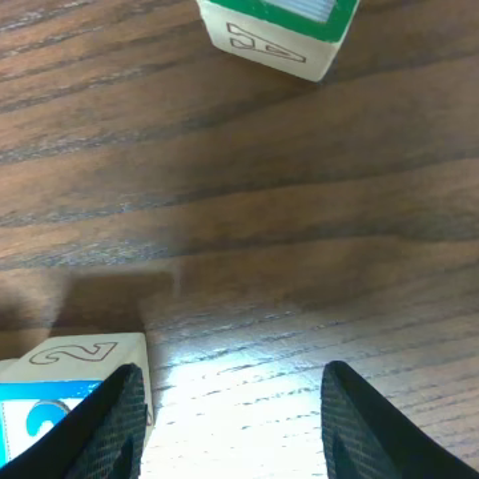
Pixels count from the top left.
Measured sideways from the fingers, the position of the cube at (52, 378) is 1.5in left.
